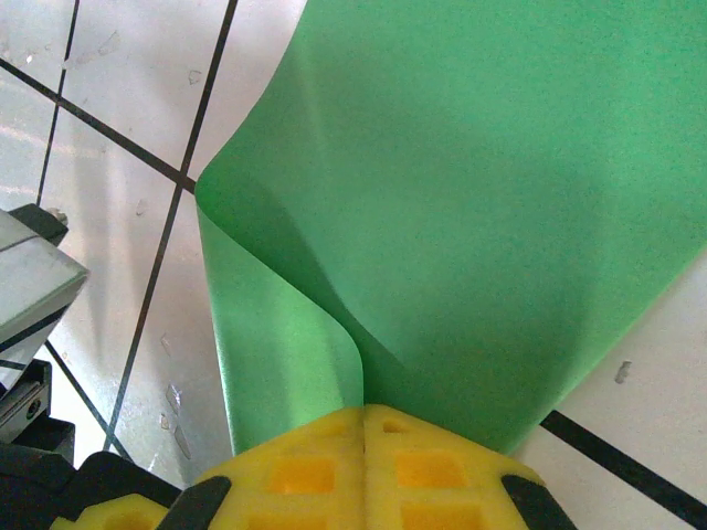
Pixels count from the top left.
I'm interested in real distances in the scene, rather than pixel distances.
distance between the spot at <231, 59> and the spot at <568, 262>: 0.104 metres
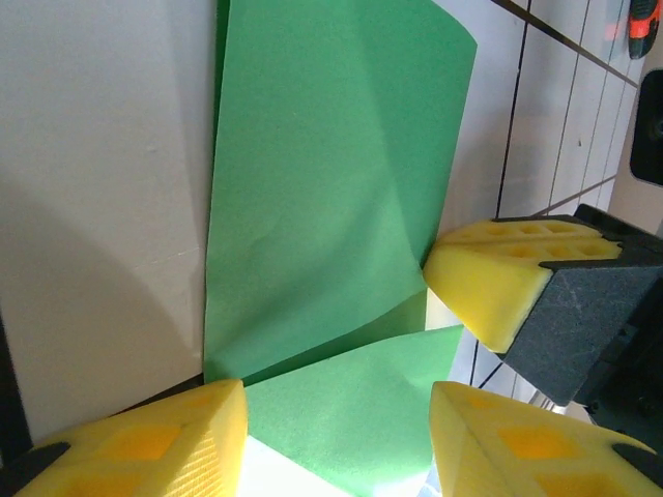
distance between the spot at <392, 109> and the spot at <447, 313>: 0.101 metres
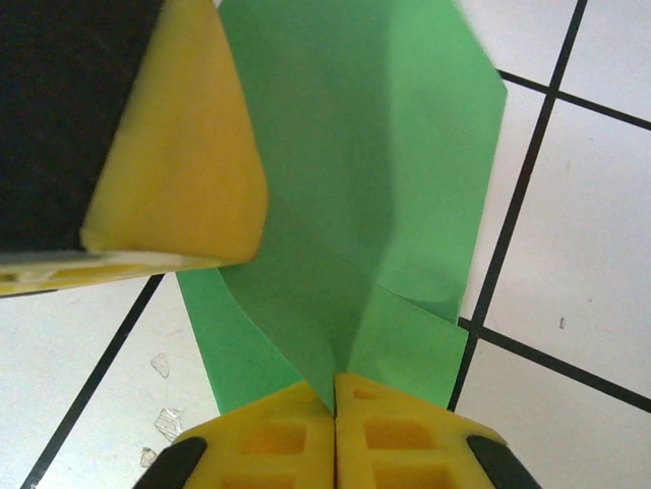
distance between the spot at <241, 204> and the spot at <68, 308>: 0.098 metres
